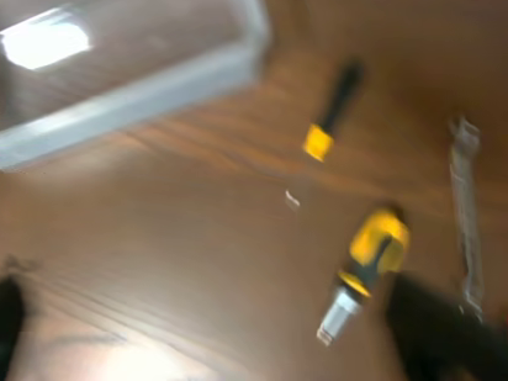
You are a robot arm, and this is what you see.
Would the fat yellow-and-black handle @ (380, 244) appear on the left or right if this photo were shown unmirrored? Answer: Right
Putting the wrench @ (465, 151) into the spot the fat yellow-and-black handle @ (380, 244) currently occupies means moving it which way in the image, left or right? Answer: Left
If y coordinates were measured upward from the bottom edge of the photo, which of the fat yellow-and-black handle @ (380, 244) or the wrench @ (465, 151) would have the larger y? Answer: The wrench
Calling sorted(objects, key=lambda o: o.y) on pixel coordinates with y pointing down, which is first, the fat yellow-and-black handle @ (380, 244) or the wrench @ (465, 151)? Answer: The wrench
